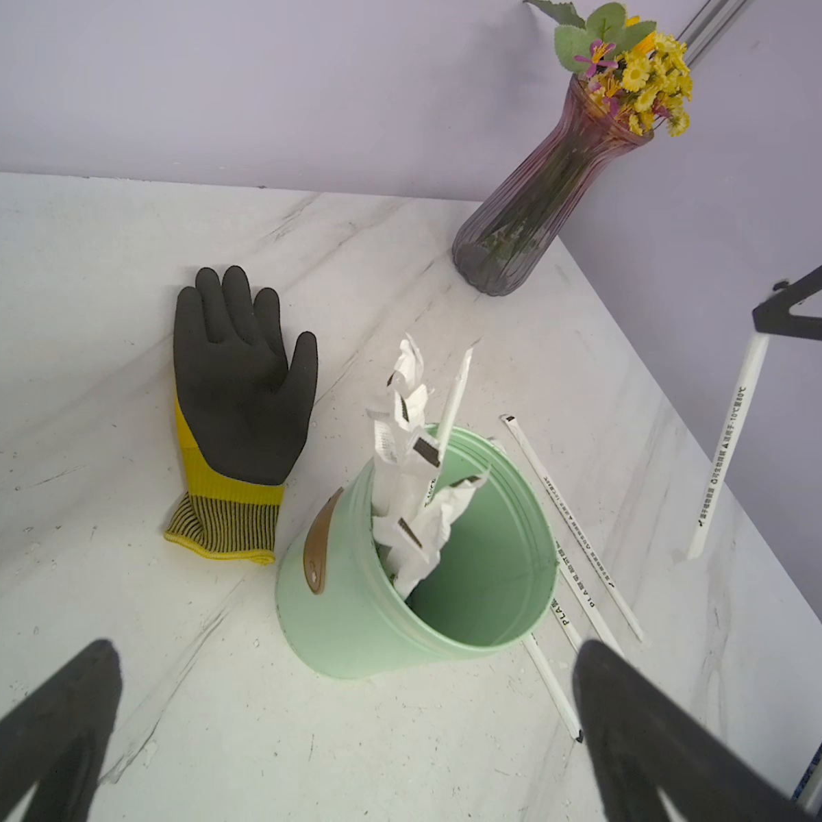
Please say whether the glove lies to the right of the robot's hand. Format: JSON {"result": false}
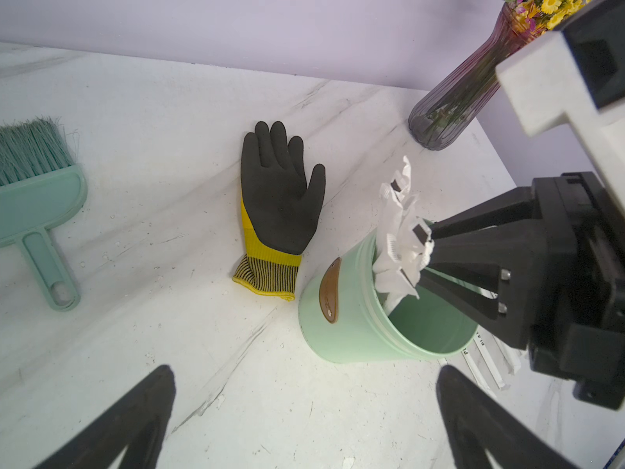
Please say whether the green hand brush lies to the right of the robot's hand. Format: JSON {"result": false}
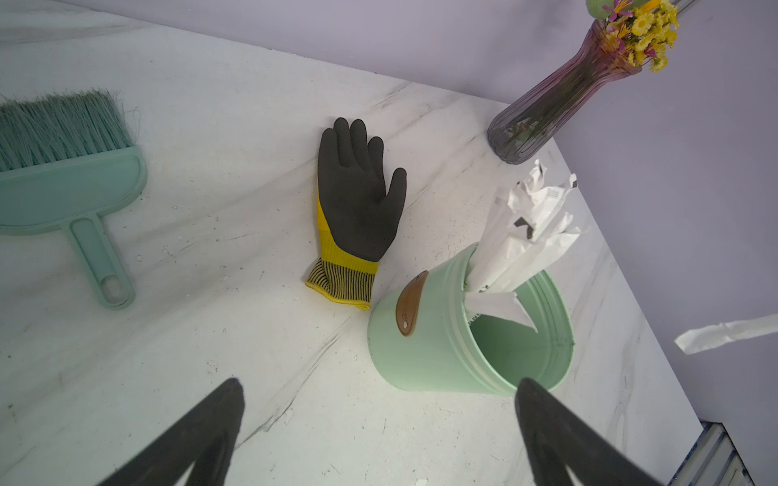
Please say whether the teal hand brush lies to the right of the robot's hand. Format: JSON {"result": false}
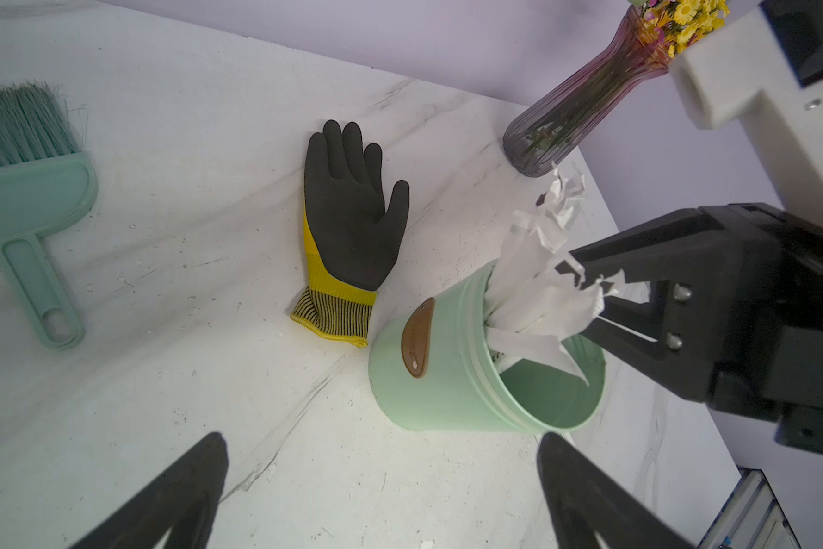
Please say whether the black-and-yellow glove lies to the right of the robot's hand. Format: JSON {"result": false}
